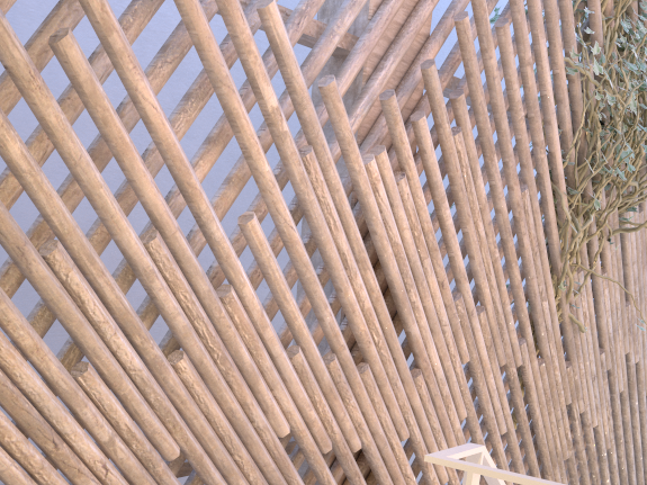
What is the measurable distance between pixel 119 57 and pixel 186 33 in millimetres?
218

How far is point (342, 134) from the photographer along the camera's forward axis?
1.97m

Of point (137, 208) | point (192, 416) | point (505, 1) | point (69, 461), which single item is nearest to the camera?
point (69, 461)

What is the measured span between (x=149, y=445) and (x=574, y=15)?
1.92 m

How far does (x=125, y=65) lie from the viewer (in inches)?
59.2

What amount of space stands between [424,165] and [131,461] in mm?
1048

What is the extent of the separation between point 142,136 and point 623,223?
5.38 feet

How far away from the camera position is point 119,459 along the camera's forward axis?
1492 mm

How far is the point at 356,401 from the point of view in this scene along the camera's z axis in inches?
82.2

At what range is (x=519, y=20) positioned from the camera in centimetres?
255

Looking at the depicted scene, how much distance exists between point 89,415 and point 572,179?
6.23 ft

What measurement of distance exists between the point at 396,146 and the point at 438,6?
2814 mm

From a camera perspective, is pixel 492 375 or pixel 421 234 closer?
pixel 421 234

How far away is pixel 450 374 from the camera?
245 cm

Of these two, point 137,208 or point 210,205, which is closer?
point 210,205

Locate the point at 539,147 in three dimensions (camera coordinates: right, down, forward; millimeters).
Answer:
(555, -215, 2737)

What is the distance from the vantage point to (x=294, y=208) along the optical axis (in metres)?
1.96

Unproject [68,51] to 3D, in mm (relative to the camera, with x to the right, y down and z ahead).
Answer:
(-338, -232, 1414)

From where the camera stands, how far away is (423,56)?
232cm

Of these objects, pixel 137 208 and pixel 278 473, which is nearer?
pixel 278 473

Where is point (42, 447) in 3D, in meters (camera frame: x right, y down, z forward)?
(-0.42, 0.28, 1.37)

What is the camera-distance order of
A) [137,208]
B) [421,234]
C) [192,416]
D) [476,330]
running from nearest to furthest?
[192,416] → [421,234] → [476,330] → [137,208]

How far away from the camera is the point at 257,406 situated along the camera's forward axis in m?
1.79
